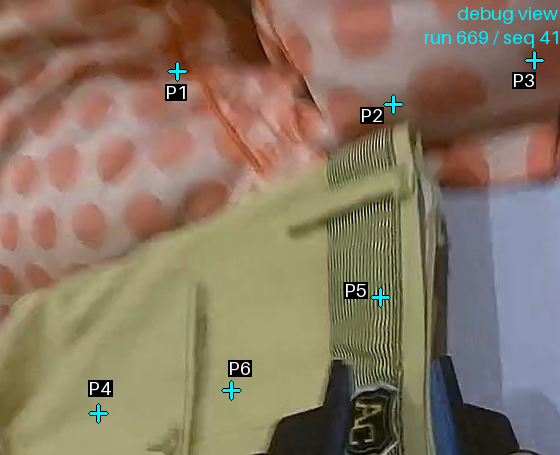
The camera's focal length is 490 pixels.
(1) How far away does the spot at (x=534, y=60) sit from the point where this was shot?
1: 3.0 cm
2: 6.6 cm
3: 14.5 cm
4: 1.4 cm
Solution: 3
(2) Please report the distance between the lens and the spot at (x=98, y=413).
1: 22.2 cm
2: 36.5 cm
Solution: 1
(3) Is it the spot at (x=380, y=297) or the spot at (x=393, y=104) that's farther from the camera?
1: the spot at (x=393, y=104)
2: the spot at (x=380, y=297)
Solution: 1
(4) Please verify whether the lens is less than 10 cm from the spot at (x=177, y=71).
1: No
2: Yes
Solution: 1
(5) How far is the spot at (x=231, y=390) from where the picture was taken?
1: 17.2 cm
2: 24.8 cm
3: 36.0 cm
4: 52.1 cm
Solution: 1
